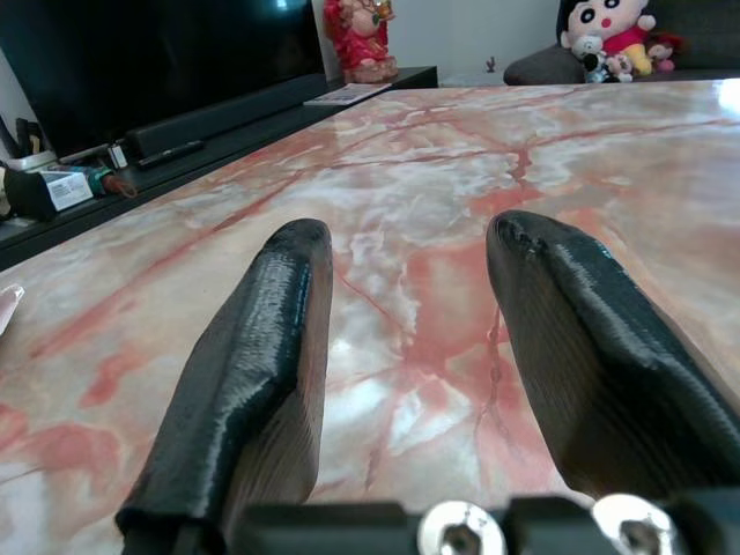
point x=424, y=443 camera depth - 186 millimeters.
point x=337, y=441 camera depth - 194 millimeters.
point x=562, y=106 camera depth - 576 millimeters.
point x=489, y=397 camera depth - 202 millimeters.
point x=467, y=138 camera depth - 528 millimeters.
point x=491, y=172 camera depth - 423 millimeters.
